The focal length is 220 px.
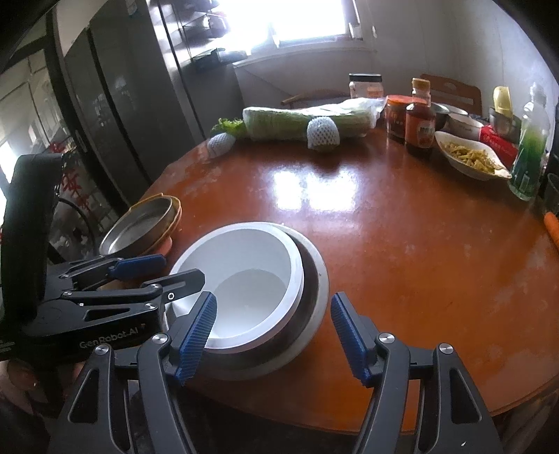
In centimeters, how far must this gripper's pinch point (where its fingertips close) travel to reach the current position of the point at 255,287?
5.5

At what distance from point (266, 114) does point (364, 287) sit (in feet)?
1.306

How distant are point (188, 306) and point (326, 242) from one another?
157 millimetres

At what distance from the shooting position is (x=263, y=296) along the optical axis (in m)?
0.173

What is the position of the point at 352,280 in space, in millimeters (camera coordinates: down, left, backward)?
(40, -74, -195)

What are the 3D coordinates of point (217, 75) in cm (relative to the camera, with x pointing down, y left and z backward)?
(-92.7, 33.4, -93.6)

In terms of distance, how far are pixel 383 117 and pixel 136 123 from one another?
3.726 feet

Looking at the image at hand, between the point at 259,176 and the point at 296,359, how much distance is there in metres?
0.297

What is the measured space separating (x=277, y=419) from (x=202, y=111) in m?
1.148

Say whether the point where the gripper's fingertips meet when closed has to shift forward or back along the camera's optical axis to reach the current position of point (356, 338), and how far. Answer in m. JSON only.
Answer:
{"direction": "back", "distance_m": 0.052}

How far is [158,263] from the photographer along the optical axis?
18.7cm

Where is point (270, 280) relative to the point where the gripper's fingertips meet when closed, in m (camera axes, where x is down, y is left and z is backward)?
(-0.002, 0.006, -0.050)

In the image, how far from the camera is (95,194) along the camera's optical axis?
1248 mm

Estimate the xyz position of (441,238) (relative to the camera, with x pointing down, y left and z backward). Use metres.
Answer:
(0.000, -0.194, -0.199)

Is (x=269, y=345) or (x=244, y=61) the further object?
(x=244, y=61)

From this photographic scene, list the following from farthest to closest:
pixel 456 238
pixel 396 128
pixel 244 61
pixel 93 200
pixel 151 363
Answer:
pixel 93 200, pixel 244 61, pixel 396 128, pixel 456 238, pixel 151 363

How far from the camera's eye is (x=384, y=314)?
0.539 feet

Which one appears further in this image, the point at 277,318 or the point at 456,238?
the point at 456,238

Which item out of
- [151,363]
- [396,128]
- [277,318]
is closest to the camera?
[151,363]

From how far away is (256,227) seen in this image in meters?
0.176

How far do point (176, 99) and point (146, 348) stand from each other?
1007 mm

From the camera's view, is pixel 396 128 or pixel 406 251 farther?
pixel 396 128

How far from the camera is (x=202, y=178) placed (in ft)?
1.360

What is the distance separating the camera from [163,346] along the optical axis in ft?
0.223

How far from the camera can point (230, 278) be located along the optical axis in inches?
7.58

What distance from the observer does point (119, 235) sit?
0.295 meters

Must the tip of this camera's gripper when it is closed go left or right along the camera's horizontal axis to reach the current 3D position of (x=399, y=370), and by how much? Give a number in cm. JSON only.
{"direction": "right", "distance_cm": 4.1}
